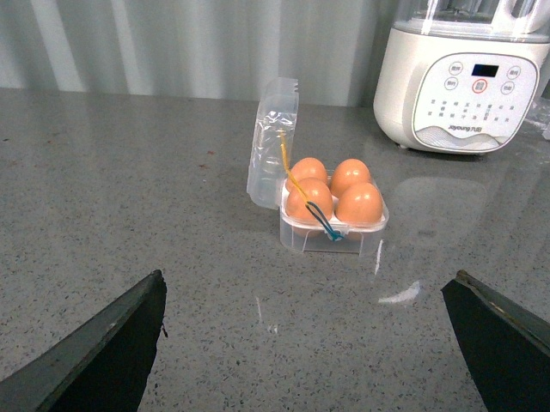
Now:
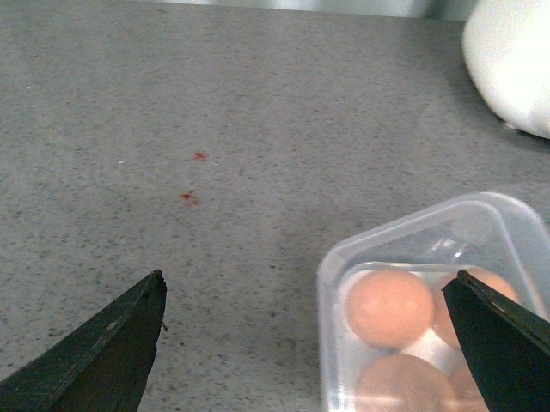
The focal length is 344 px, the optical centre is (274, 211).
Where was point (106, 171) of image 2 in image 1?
[174, 156]
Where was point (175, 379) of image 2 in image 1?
[210, 224]
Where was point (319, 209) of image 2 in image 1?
hidden
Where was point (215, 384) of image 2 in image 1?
[232, 226]
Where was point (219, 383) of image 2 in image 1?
[234, 226]
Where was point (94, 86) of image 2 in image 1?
[168, 126]
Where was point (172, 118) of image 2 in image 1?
[214, 139]
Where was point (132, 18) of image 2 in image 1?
[191, 101]
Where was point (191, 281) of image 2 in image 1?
[221, 194]
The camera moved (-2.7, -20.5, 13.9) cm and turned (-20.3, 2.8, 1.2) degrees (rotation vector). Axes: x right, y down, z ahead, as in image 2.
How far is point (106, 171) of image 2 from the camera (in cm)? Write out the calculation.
In image 1: (174, 156)
Lens distortion: small
Corrected for the turn = (174, 156) rotated by (20.3, -2.8, -1.2) degrees = (138, 18)
Parallax in y = 18 - 171 = -153 px
Pixels from centre = 18 - 211 = -193 px
Depth = (focal length · move down - pixels from centre · move ahead) / parallax = (344 · (-20.5) - (-193) · 13.9) / (-153) = (-7052 - (-2682.7)) / (-153) = -4369.3 / (-153) = 28.6 cm
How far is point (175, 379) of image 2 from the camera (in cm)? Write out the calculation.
In image 1: (210, 224)
Lens distortion: small
Corrected for the turn = (210, 224) rotated by (20.3, -2.8, -1.2) degrees = (187, 99)
Parallax in y = 99 - 379 = -280 px
Pixels from centre = 99 - 211 = -112 px
Depth = (focal length · move down - pixels from centre · move ahead) / parallax = (344 · (-20.5) - (-112) · 13.9) / (-280) = (-7052 - (-1556.8)) / (-280) = -5495.2 / (-280) = 19.6 cm
